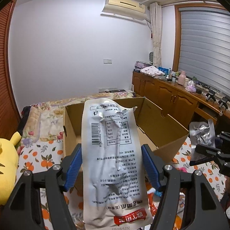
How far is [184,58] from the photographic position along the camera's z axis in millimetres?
1458

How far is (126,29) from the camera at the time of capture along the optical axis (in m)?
1.681

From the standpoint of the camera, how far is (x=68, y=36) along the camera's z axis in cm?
138.6

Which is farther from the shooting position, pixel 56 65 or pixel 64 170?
pixel 56 65

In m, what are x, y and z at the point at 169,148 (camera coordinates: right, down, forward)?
(0.131, 0.080, 0.228)

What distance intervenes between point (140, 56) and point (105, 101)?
2431 millimetres

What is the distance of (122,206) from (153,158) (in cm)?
5.7

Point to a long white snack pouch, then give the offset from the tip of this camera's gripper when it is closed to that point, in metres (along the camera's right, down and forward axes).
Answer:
[112,159], offset (0.000, 0.007, -0.027)

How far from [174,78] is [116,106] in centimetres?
191.3

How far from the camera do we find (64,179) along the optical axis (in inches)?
2.58

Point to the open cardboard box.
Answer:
[165, 131]

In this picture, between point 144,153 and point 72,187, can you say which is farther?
point 72,187

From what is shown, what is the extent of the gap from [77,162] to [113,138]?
45 mm

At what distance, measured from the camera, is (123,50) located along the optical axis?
1916 millimetres

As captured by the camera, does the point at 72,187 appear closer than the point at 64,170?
No

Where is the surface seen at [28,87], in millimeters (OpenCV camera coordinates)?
(-1604, -529, 1494)

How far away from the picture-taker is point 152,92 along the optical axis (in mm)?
1851

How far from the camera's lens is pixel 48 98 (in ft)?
5.924

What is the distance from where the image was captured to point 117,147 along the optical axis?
0.361 feet
